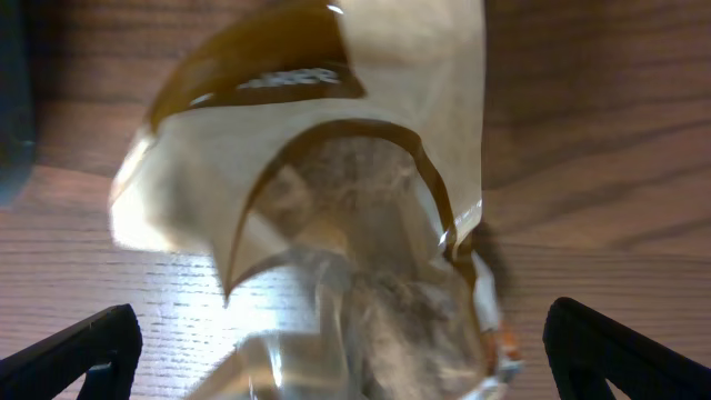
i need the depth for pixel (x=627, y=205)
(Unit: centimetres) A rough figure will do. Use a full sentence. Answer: The camera sees pixel (x=627, y=205) at a depth of 15 centimetres.
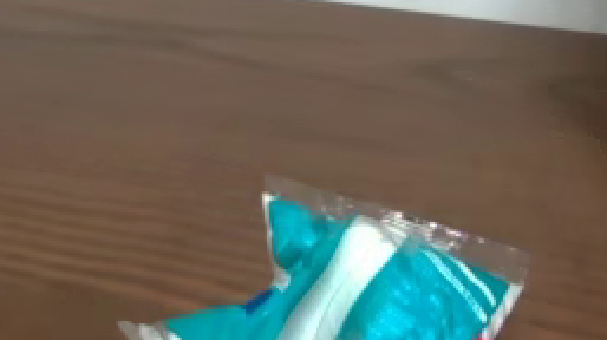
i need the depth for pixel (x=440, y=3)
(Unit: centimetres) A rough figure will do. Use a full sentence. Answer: The camera sees pixel (x=440, y=3) at a depth of 60 centimetres.
